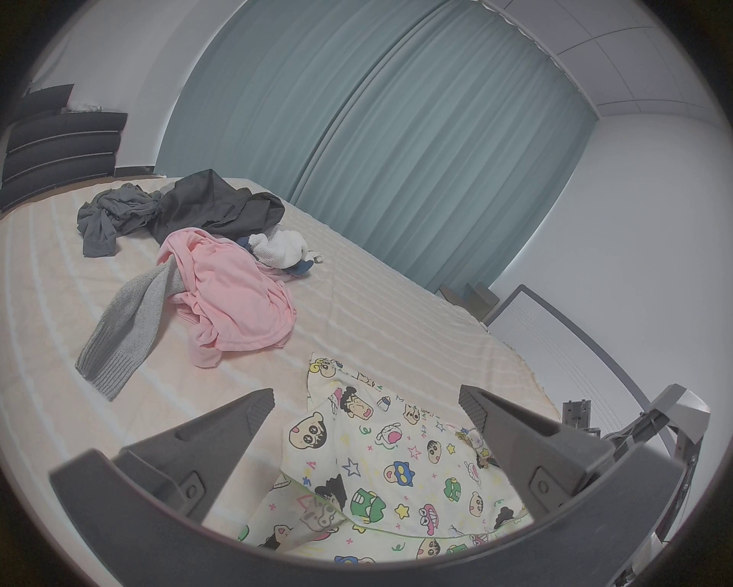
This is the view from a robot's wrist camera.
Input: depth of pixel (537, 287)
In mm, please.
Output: 1113 mm
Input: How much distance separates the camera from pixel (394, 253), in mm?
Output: 1472 mm
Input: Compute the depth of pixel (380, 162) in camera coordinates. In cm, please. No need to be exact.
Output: 119 cm
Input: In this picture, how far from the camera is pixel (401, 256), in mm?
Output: 1482 mm
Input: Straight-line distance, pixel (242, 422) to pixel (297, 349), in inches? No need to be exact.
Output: 11 in
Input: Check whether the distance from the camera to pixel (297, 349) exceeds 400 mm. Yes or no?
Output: no
